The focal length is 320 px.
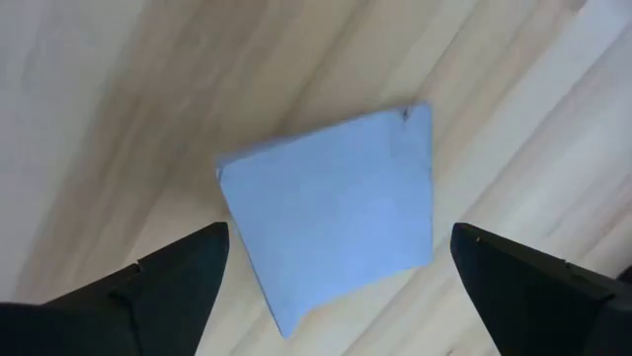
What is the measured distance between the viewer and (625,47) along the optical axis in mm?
124

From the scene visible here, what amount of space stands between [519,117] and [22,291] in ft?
0.64

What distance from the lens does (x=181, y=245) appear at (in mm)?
85

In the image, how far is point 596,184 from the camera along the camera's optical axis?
0.15m

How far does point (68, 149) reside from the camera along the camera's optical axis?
0.10 meters

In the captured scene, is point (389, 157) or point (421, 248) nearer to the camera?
point (389, 157)

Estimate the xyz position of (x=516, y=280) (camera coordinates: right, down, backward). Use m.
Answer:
(0.050, 0.025, -0.077)

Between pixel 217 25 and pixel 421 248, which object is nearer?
pixel 217 25

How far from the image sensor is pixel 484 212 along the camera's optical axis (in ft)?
0.48

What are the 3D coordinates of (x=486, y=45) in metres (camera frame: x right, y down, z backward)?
(0.061, -0.047, -0.111)

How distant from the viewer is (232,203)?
109mm

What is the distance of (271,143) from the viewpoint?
0.353ft

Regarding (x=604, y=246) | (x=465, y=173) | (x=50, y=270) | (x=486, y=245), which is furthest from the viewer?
(x=604, y=246)

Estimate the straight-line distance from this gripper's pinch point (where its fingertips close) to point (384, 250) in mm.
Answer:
38

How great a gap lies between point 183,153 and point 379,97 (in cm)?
6.9

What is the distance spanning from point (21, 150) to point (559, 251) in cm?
23.6

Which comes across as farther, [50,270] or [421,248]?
[421,248]

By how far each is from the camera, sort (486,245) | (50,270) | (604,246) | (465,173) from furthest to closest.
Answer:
1. (604,246)
2. (465,173)
3. (50,270)
4. (486,245)

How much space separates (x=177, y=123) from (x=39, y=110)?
3.6 cm

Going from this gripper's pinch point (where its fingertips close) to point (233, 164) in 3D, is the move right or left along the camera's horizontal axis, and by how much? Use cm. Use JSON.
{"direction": "left", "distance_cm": 3.6}

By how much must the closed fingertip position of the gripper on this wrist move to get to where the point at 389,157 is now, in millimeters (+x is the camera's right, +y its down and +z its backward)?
(19, -27, -13)

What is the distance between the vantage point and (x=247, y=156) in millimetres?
105

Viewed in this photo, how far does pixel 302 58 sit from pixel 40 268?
113 millimetres

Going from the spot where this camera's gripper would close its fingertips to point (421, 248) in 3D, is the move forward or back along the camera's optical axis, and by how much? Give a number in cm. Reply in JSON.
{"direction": "forward", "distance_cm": 3.4}

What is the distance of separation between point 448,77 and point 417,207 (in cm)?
5.2

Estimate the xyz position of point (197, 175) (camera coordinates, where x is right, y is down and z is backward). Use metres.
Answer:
(-0.039, -0.001, -0.108)

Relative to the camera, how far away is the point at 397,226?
13.6cm
